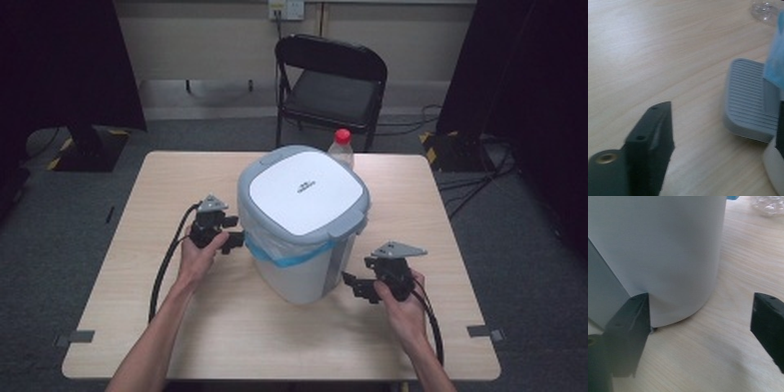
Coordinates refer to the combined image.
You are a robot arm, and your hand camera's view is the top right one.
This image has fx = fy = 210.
Prompt: The grey pedal located at 750,101 is how far from the camera? [centimeters]
Response: 15 cm

Prompt: What is the distance between the grey pedal located at 750,101 and point 747,151, measured point to point? [centimeters]
Response: 4 cm

Prompt: I need to know which of point 750,38 and point 747,151 is farther from the camera.
Response: point 750,38

Prompt: Tell me if point 690,101 is nearer to the camera than 30 cm. Return a boolean.
Response: true

